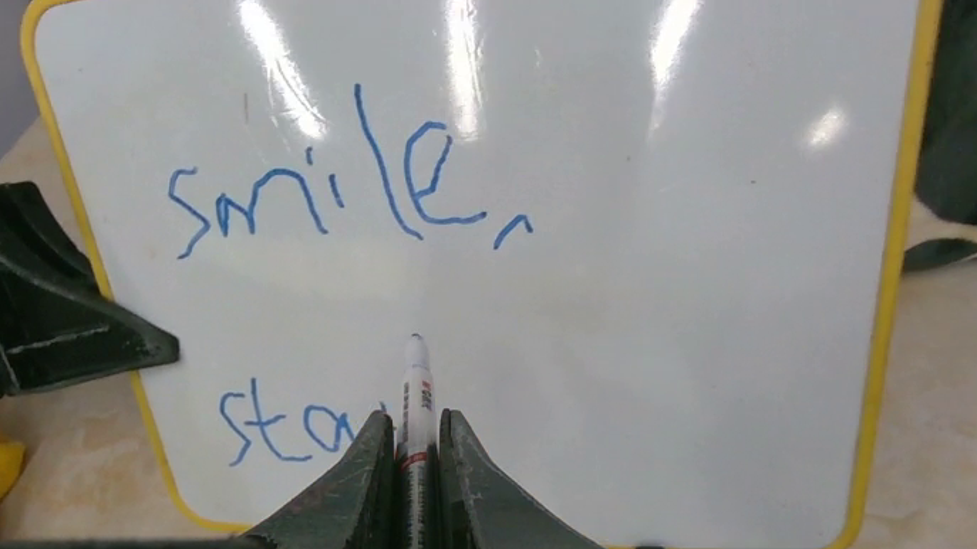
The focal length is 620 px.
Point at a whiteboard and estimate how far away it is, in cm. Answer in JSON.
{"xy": [578, 185], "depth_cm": 24.2}
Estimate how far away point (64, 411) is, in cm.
45.4
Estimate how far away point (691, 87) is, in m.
0.218
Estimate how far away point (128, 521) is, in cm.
39.5
